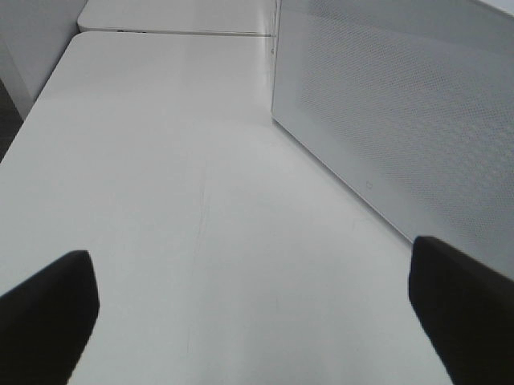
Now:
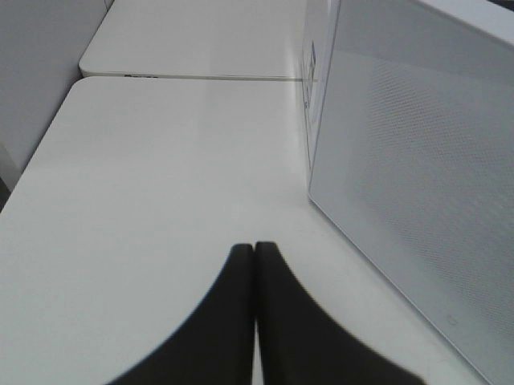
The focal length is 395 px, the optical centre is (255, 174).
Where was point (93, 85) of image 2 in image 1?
[90, 38]
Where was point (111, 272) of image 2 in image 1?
[114, 169]
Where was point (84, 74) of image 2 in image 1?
[82, 30]
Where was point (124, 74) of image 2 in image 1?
[117, 30]
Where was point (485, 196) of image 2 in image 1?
[380, 78]
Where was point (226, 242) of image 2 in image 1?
[206, 150]
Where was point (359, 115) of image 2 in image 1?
[303, 36]
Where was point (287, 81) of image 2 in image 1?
[258, 36]
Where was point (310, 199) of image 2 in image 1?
[273, 119]
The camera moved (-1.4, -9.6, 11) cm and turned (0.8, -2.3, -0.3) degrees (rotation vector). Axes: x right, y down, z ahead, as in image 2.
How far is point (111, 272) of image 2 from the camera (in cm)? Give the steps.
Match in image 1: (114, 169)
Lens distortion: small
Corrected for the turn = (114, 169) rotated by (-0.8, 2.3, 0.3) degrees = (132, 174)
Parallax in y = 174 - 272 = -98 px
Pixels from centre = 174 - 174 = 0 px
Depth = (focal length × move down - pixels from centre × move ahead) / parallax = (395 × (-9.6) - 0 × 11) / (-98) = (-3792 - 0) / (-98) = -3792 / (-98) = 38.7 cm
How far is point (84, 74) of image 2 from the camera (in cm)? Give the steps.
Match in image 1: (82, 30)
Lens distortion: small
Corrected for the turn = (82, 30) rotated by (-0.8, 2.3, 0.3) degrees = (102, 38)
Parallax in y = 38 - 74 = -36 px
Pixels from centre = 38 - 174 = -136 px
Depth = (focal length × move down - pixels from centre × move ahead) / parallax = (395 × (-9.6) - (-136) × 11) / (-36) = (-3792 - (-1496)) / (-36) = -2296 / (-36) = 63.8 cm
